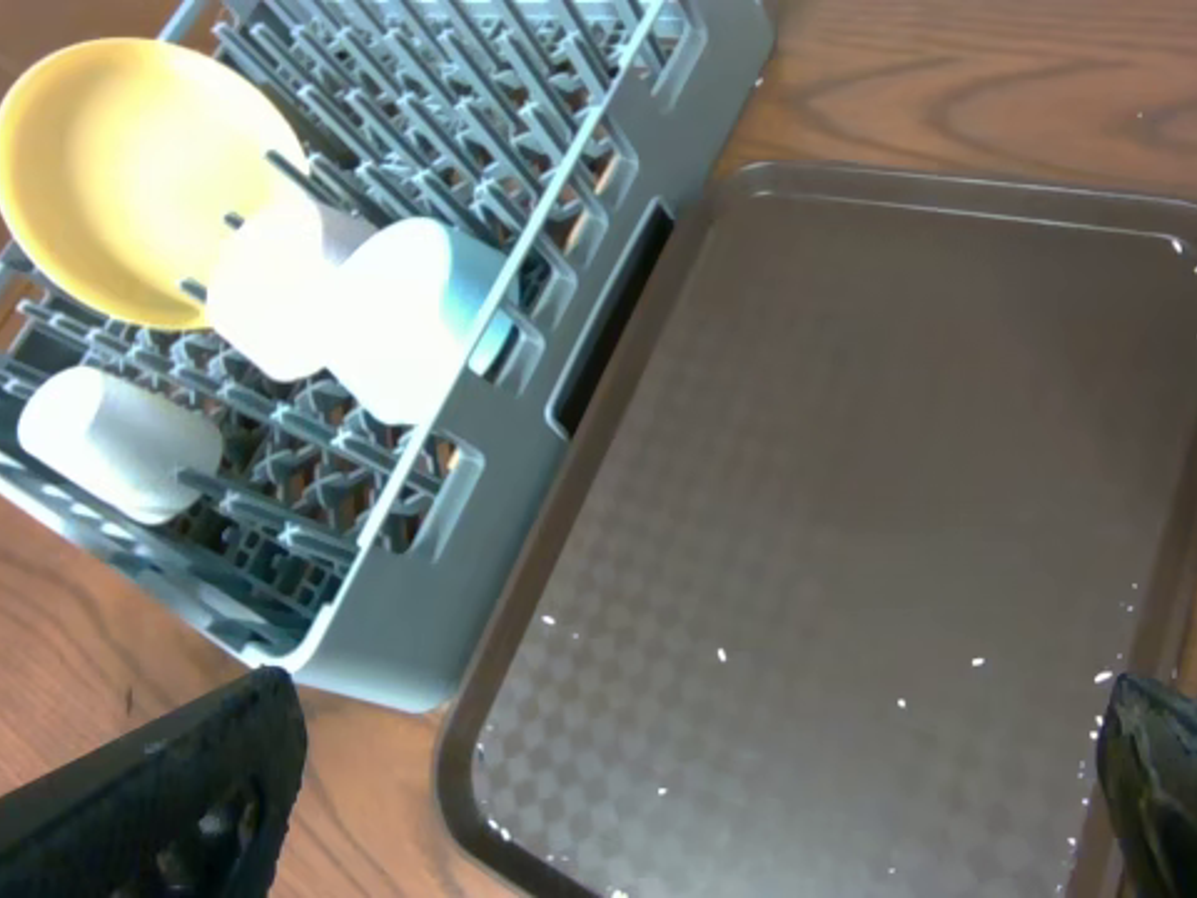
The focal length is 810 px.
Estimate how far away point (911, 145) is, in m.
0.46
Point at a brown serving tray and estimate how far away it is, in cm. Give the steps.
Location: (861, 557)
Edge pixels: (563, 465), (1179, 633)
Span in the image = √((1179 − 563)² + (633 − 465)²) = 638 px
Real span ≈ 29.9 cm
Depth = focal length × real span ÷ span in the image = 810 × 29.9 ÷ 638 = 38.0 cm
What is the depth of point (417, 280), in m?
0.41
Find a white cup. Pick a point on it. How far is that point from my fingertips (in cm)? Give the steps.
Where the fingertips would meet: pixel (689, 742), depth ≈ 9.5 cm
White cup: pixel (108, 432), depth ≈ 45.2 cm
Ahead = object depth − fingertip depth = 45.2 − 9.5 = 35.7 cm
Right of the fingertips ≈ -32.8 cm
Down from the fingertips ≈ -4.2 cm
Total distance = √(ahead² + right² + down²) = √(35.7² + (-32.8)² + (-4.2)²) = 48.7 cm
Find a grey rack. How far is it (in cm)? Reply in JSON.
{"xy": [607, 98], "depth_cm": 42.3}
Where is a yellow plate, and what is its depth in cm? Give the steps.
Location: (135, 133)
Edge pixels: (58, 283), (206, 55)
Span in the image = √((206 − 58)² + (283 − 55)²) = 272 px
Real span ≈ 17.7 cm
Depth = focal length × real span ÷ span in the image = 810 × 17.7 ÷ 272 = 52.7 cm
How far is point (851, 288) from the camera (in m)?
0.44
